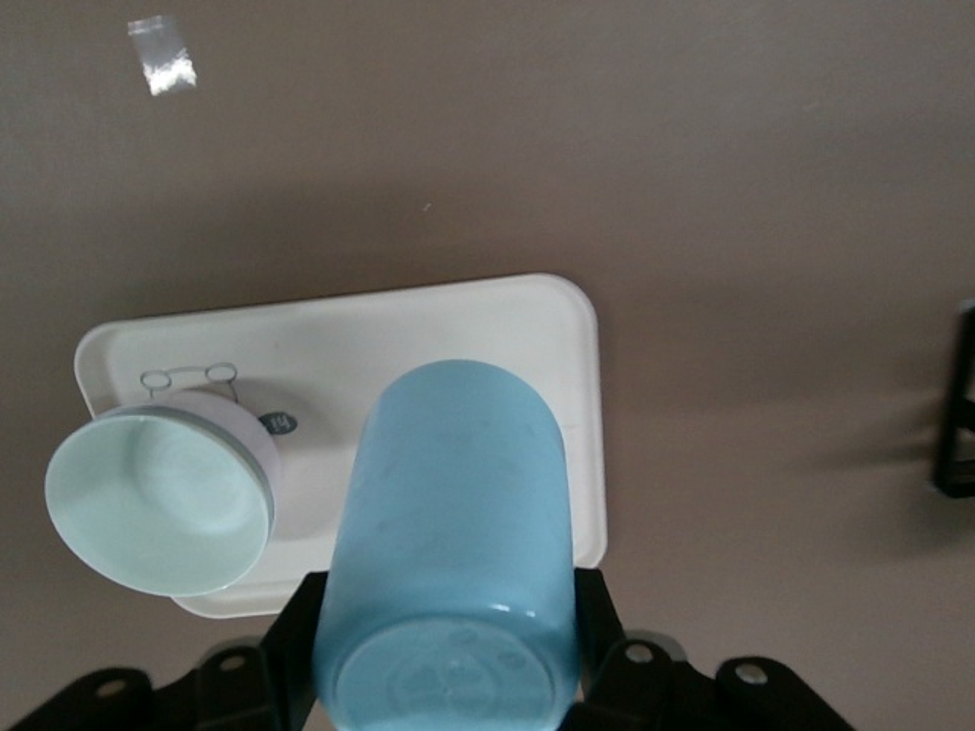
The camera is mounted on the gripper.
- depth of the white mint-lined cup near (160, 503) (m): 0.37
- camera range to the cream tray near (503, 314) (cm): 34
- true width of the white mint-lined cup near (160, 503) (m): 0.12
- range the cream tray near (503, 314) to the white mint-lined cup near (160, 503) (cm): 25
